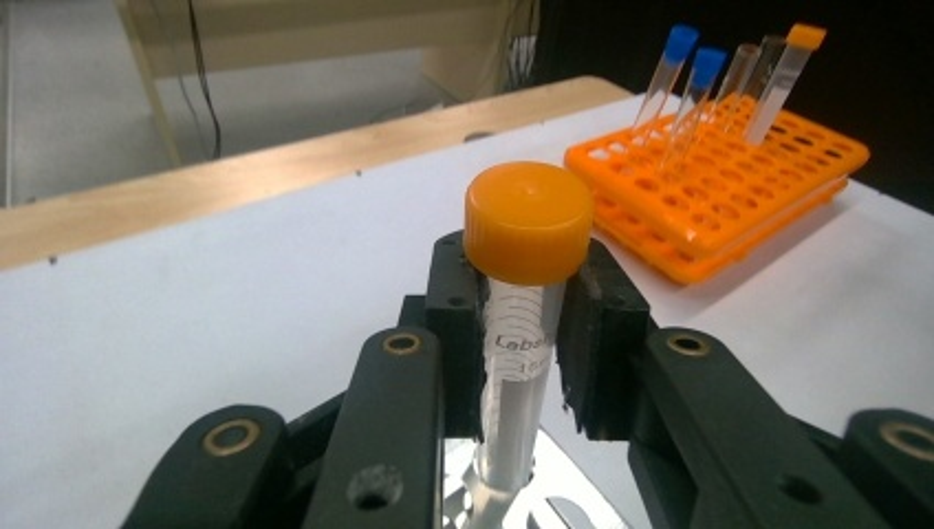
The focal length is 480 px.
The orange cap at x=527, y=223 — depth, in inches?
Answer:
approx. 3.2 in
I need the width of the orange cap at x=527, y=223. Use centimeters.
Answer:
approx. 2.2 cm
